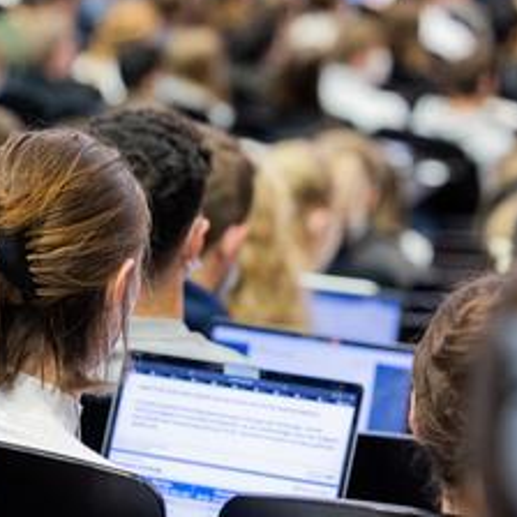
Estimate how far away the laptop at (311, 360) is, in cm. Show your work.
Edge pixels: (212, 334), (412, 362)
Real size ≈ 35.2 cm
Size in pixels = √((412 - 212)² + (362 - 334)²) = 202 px
Focal length ≈ 3350 px
Depth = focal length × real size / size in pixels = 3350 × 35.2 / 202 = 583.8 cm
